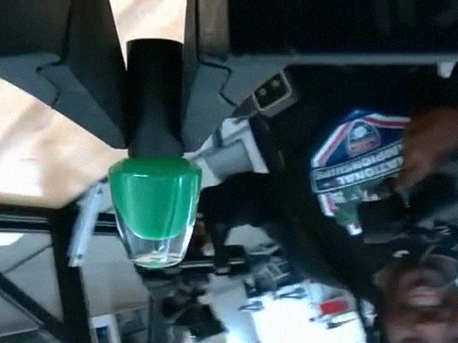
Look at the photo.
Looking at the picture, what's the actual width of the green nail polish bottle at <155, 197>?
approx. 0.9 in
